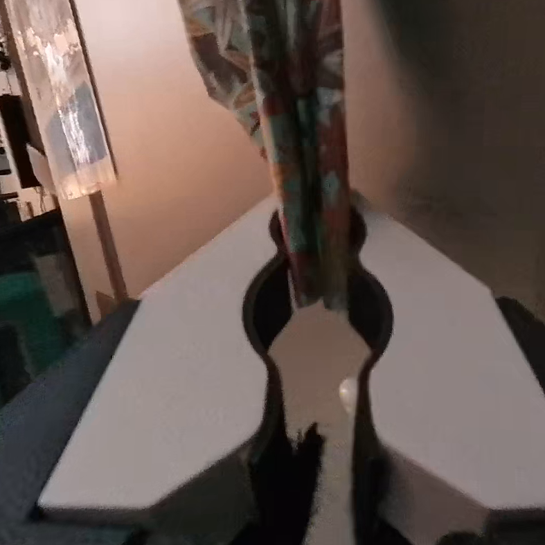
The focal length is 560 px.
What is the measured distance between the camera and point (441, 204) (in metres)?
0.13

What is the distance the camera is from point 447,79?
0.392 ft

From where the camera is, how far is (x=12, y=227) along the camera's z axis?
116.1cm

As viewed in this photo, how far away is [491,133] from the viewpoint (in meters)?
0.11

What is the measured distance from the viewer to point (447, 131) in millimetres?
123

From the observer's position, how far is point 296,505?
9.78 inches

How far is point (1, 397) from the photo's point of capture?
1.24m
